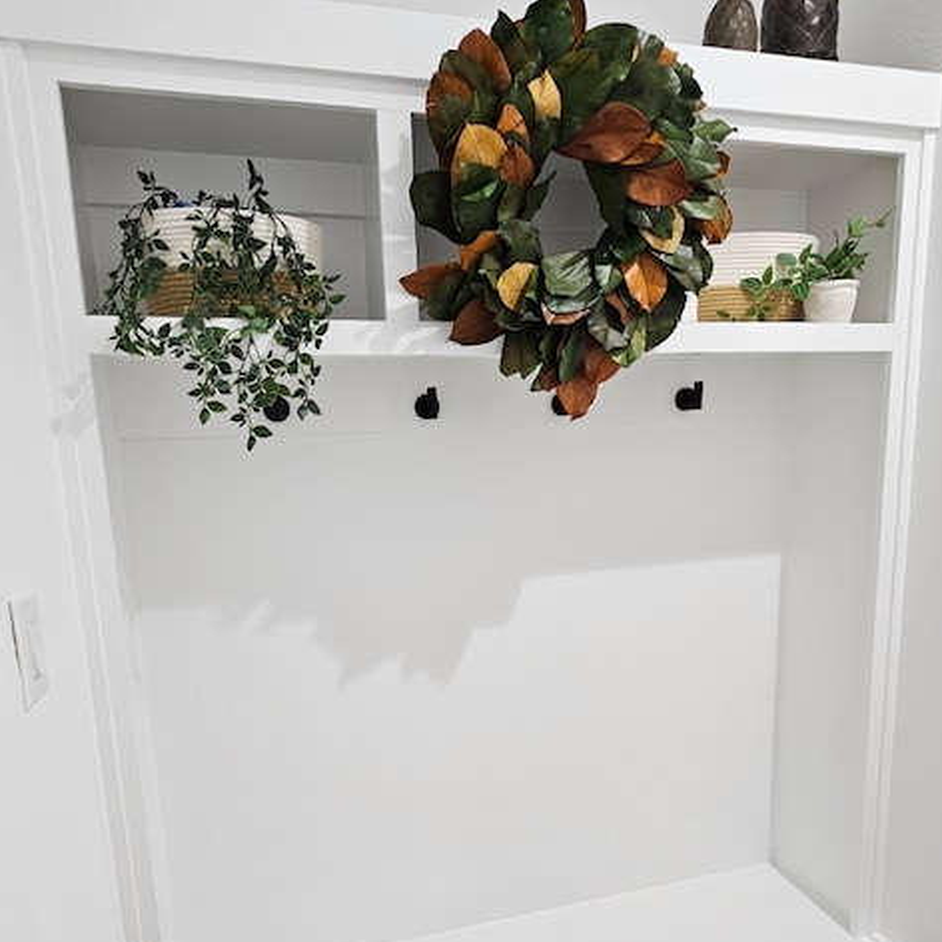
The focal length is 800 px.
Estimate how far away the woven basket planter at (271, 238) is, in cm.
106.6
